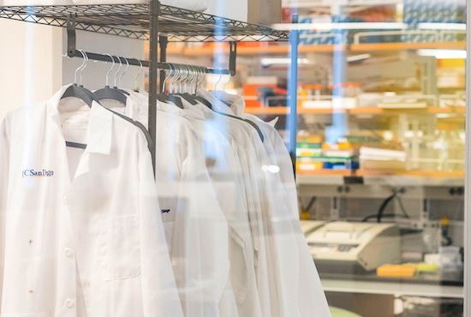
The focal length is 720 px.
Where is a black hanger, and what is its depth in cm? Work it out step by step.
Pixel: (233, 116)
Edge pixels: (195, 96), (264, 137)
Span in pixels = sqrt((264 - 195)^2 + (137 - 96)^2) = 80 px
Actual span ≈ 31.5 cm
Depth = focal length * actual span / span in pixels = 720 * 31.5 / 80 = 283.5 cm
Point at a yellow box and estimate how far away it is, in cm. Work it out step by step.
Pixel: (396, 271)
Edge pixels: (376, 271), (416, 270)
Span in pixels = sqrt((416 - 376)^2 + (271 - 270)^2) = 40 px
Actual span ≈ 17.3 cm
Depth = focal length * actual span / span in pixels = 720 * 17.3 / 40 = 311.4 cm
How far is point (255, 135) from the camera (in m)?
2.766
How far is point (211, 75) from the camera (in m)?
2.899
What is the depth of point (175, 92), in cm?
284.8
